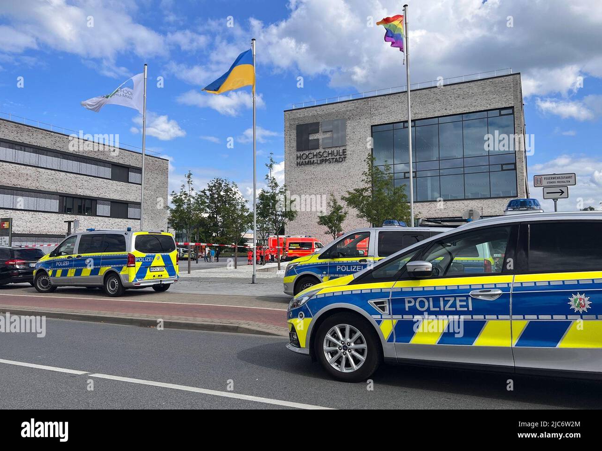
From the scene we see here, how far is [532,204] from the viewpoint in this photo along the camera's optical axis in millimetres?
11456

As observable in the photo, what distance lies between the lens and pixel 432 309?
4.59 metres

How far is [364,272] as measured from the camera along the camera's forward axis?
5121 millimetres

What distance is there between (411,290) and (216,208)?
4121 centimetres

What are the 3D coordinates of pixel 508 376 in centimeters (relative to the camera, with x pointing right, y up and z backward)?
(223, -163, -504)

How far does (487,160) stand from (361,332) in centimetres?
3505

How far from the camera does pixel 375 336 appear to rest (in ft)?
16.0

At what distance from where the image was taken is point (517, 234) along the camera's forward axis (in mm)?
4571

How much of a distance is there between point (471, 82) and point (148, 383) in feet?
125

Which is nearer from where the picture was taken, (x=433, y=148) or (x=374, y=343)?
(x=374, y=343)

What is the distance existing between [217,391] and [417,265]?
7.80 feet

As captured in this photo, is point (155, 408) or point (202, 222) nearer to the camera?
point (155, 408)

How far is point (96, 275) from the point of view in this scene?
14.5 meters

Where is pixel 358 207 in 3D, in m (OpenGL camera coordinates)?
(3.16, 1.02, -25.77)

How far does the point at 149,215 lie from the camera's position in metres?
54.9

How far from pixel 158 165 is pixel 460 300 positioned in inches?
2202

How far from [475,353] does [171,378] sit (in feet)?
10.7

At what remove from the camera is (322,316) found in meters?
5.14

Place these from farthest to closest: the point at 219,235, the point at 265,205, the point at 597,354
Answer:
1. the point at 219,235
2. the point at 265,205
3. the point at 597,354

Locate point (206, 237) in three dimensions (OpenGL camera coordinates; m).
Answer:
(-10.04, -1.26, -49.53)

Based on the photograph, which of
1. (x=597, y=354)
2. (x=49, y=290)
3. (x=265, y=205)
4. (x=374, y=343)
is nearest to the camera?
(x=597, y=354)

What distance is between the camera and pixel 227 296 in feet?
45.8
